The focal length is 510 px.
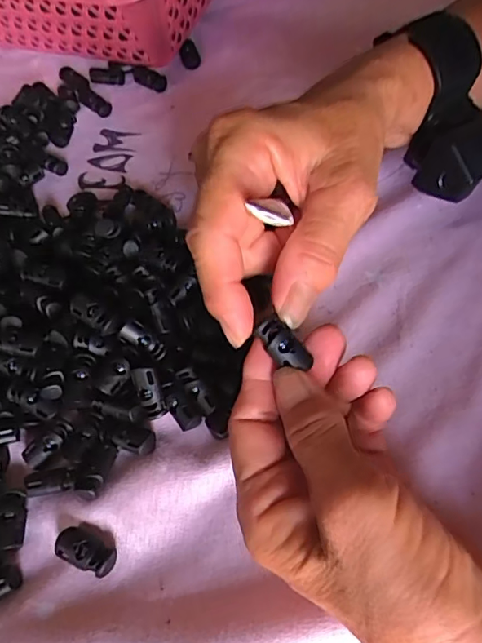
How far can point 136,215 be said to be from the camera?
0.334 metres

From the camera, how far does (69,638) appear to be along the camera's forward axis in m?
0.205

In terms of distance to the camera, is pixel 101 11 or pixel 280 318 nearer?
pixel 280 318

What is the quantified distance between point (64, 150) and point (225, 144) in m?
0.231

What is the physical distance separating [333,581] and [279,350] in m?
0.086

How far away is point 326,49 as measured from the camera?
413 mm

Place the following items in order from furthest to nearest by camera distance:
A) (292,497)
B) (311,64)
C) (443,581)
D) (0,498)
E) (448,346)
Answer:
1. (311,64)
2. (448,346)
3. (0,498)
4. (292,497)
5. (443,581)

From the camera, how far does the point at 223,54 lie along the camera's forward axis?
1.383ft

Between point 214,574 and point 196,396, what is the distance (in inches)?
3.28

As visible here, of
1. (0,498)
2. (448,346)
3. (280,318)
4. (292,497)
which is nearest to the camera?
(292,497)

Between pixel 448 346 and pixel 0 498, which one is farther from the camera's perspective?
pixel 448 346

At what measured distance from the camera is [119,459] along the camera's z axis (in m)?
0.253

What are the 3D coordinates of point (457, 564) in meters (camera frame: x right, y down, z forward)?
(0.068, 0.076, 0.154)

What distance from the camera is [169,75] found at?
41.3cm

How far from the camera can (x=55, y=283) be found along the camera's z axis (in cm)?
29.5

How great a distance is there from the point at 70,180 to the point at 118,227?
0.296 feet

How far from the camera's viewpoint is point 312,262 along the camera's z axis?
0.673ft

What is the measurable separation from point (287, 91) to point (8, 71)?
0.243 m

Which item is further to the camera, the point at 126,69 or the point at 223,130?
the point at 126,69

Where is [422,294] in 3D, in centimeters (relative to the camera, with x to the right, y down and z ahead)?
(10.3, -1.5, 28.9)

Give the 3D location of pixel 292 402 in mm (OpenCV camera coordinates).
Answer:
(20, 32, 197)

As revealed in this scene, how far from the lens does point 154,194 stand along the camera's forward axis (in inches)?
13.70

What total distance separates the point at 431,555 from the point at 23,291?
24.7cm
